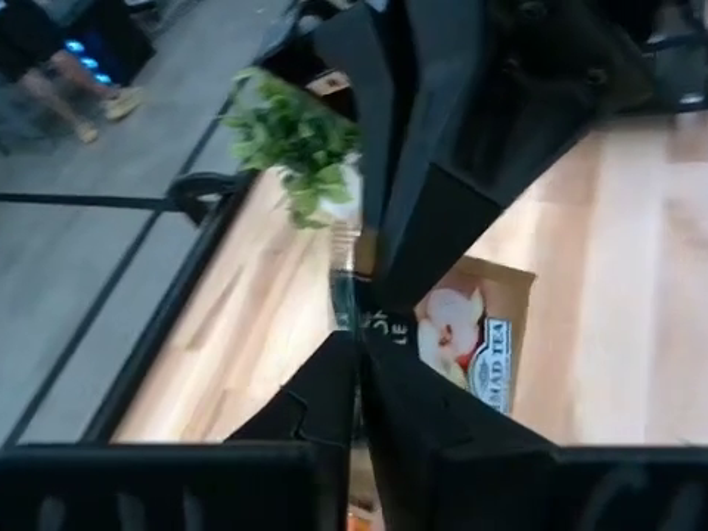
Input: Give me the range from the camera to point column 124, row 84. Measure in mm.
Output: That's 3115 millimeters.
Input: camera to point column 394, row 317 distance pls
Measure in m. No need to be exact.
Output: I'd say 0.12 meters.
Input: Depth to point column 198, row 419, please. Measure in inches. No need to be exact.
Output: The depth is 16 inches.
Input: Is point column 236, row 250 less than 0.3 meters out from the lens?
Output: No.
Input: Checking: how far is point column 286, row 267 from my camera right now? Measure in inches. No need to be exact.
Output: It's roughly 18 inches from the lens.
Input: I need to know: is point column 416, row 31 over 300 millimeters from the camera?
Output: No.
